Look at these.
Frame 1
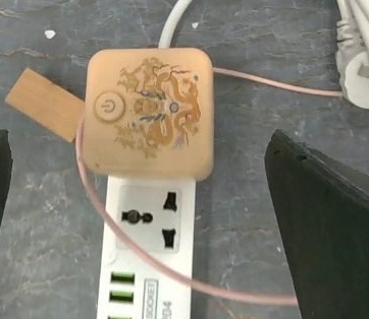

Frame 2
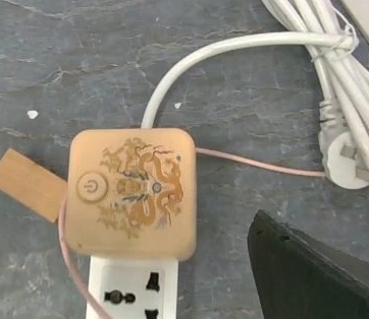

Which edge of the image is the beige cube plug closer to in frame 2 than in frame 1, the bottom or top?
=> Bottom.
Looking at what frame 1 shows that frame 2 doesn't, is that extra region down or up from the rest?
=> Down.
